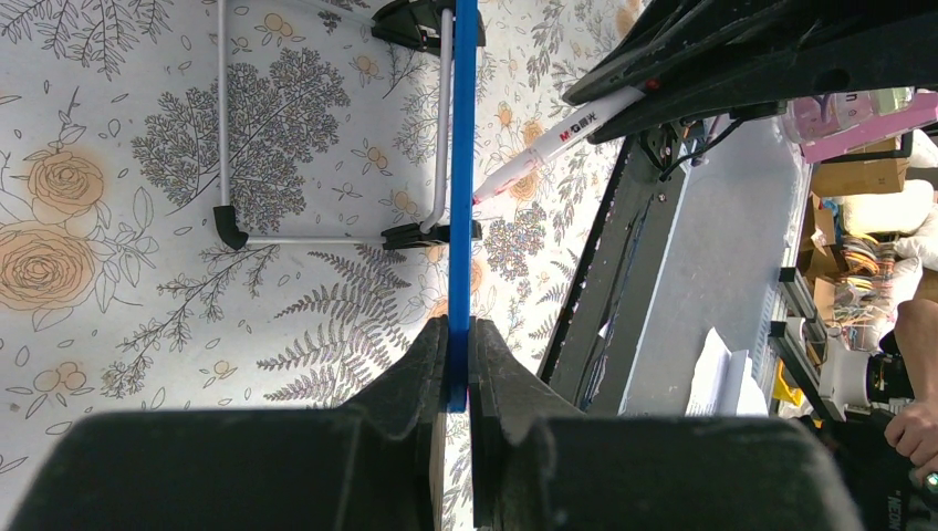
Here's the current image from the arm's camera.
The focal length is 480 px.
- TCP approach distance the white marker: 66 millimeters
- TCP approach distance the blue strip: 41 millimeters
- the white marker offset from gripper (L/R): 32 millimeters right
